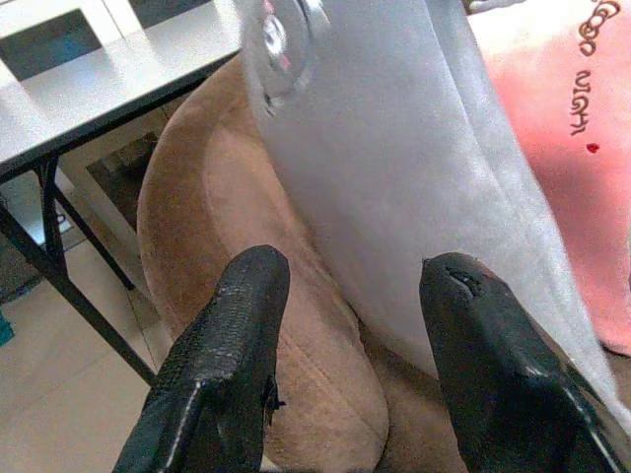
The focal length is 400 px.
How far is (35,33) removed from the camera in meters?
1.019

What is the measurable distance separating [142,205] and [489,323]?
46.3 cm

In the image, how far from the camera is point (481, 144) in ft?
0.796

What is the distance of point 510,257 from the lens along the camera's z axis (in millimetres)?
262

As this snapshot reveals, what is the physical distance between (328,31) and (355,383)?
31.9 cm

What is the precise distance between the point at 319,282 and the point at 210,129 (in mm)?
251

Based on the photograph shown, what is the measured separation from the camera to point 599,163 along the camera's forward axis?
0.393 meters

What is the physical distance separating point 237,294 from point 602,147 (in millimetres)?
442

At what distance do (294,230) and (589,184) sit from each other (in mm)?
308

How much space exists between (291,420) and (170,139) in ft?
1.216

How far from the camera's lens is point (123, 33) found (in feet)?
3.656

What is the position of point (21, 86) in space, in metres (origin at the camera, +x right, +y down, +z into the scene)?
(-0.736, -0.369, 0.990)

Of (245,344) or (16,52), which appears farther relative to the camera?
(16,52)

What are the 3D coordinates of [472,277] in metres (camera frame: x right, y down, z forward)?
(0.030, 0.008, 0.079)

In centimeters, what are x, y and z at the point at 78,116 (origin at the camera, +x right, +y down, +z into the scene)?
(-38.9, -19.2, 64.6)

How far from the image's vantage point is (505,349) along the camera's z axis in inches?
2.47

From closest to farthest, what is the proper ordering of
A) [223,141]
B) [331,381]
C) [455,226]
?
[455,226]
[331,381]
[223,141]

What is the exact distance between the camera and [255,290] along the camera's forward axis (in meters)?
0.074

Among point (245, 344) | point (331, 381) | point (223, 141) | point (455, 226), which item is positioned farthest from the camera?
point (223, 141)

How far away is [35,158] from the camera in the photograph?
0.594m

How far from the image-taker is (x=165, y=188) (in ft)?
1.514

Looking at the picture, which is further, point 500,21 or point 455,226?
point 500,21

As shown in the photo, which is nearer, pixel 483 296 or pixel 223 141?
pixel 483 296
